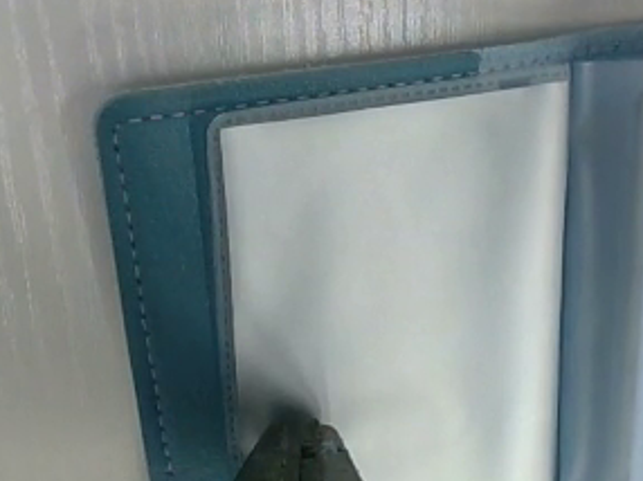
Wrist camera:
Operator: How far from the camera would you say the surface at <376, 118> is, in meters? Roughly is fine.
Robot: 0.14m
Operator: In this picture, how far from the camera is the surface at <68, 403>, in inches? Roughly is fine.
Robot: 5in
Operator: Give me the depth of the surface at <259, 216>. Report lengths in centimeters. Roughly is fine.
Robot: 14cm
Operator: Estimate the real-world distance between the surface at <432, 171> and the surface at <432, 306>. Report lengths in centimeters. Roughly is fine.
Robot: 2cm
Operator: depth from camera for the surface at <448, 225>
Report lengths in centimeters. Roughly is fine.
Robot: 15cm
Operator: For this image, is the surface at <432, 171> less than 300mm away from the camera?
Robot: Yes
